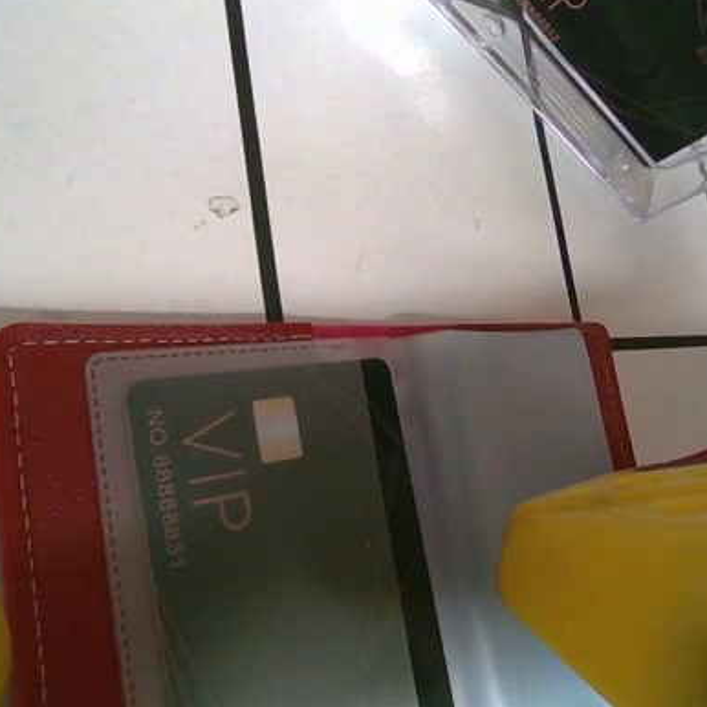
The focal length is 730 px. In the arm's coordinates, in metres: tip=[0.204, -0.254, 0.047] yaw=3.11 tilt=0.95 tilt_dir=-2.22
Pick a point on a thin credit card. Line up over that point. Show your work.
Thin credit card: pixel (304, 654)
Spot straight below the gripper: (247, 612)
Offset right in the picture ≈ 0.011 m
Offset up in the picture ≈ -0.007 m
Picture right, in the arm's axes = (cos(yaw), sin(yaw)) = (cos(3.11), sin(3.11)) = (-1.000, 0.032)
Picture up, in the arm's axes = (-sin(yaw), cos(yaw)) = (-0.032, -1.000)
Move = offset right * picture right + offset up * picture up = 0.011 * (-1.000, 0.032) + (-0.007) * (-0.032, -1.000) = (-0.011, 0.007) m
New position = tip + move = (0.204, -0.254) + (-0.011, 0.007) = (0.193, -0.247) m
Distance to move = sqrt((-0.011)^2 + 0.007^2) = 0.013 m
Lined up already (within 0.02 m)? 0.013 < 0.02, so yes
